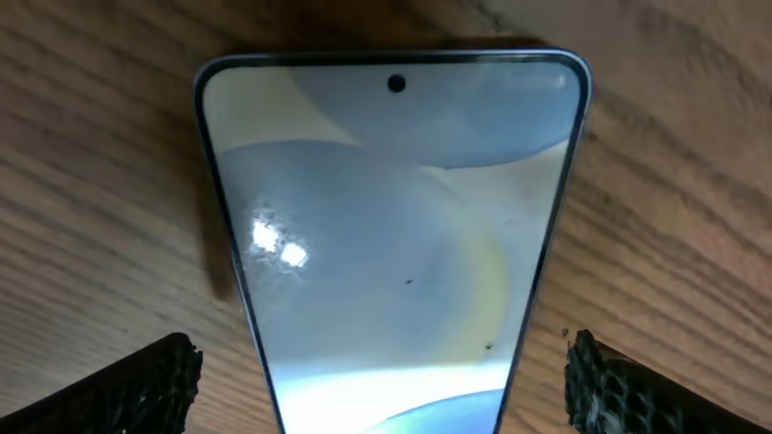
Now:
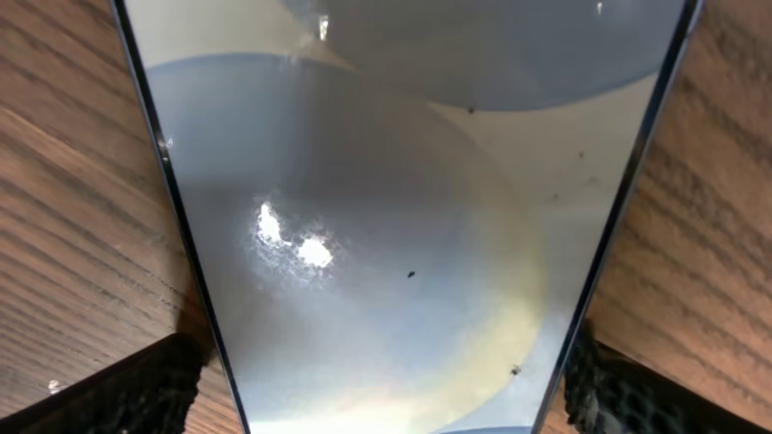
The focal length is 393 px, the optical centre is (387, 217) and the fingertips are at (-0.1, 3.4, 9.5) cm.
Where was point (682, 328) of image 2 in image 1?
[611, 302]
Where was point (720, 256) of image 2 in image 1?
[630, 247]
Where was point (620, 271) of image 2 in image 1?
[562, 264]
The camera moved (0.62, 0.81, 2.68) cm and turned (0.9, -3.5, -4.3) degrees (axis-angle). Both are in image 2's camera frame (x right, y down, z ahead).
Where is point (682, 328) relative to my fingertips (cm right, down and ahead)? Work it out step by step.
Match in image 1: (611, 302)
Lens distortion: small
Without the rotation = (611, 302) rotated by (-0.9, 3.5, 4.3) degrees = (637, 330)
Disparity in x = 637 - 682 = -45 px
Pixels from centre = 637 - 387 = 250 px
Depth = (focal length * move right - pixels from centre * move ahead) / disparity = (393 * 0.62 - 250 * 2.68) / (-45) = (243.66 - 670) / (-45) = -426.34 / (-45) = 9.5 cm
Right of the camera = (x - centre x) * depth / focal length = (682 - 387) * 9.5 / 393 = 7.1 cm
Down from the camera = (y - centre y) * depth / focal length = (328 - 217) * 9.5 / 393 = 2.7 cm
From the fingertips = (right, down, depth) - fingertips = (7.1, 2.7, 9.5) - (-0.1, 3.4, 9.5) = (7.2, -0.7, 0.0) cm
Would closing now pinch that exact spot? no
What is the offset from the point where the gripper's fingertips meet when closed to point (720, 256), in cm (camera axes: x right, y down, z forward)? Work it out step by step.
Match in image 1: (630, 247)
Lens distortion: small
Without the rotation = (630, 247) rotated by (-0.9, 3.5, 4.3) degrees = (662, 274)
Disparity in x = 662 - 720 = -58 px
Pixels from centre = 662 - 387 = 275 px
Depth = (focal length * move right - pixels from centre * move ahead) / disparity = (393 * 0.62 - 275 * 2.68) / (-58) = (243.66 - 737) / (-58) = -493.34 / (-58) = 8.5 cm
Right of the camera = (x - centre x) * depth / focal length = (720 - 387) * 8.5 / 393 = 7.2 cm
Down from the camera = (y - centre y) * depth / focal length = (256 - 217) * 8.5 / 393 = 0.8 cm
From the fingertips = (right, down, depth) - fingertips = (7.2, 0.8, 8.5) - (-0.1, 3.4, 9.5) = (7.3, -2.6, -1.0) cm
Would closing now pinch that exact spot? no
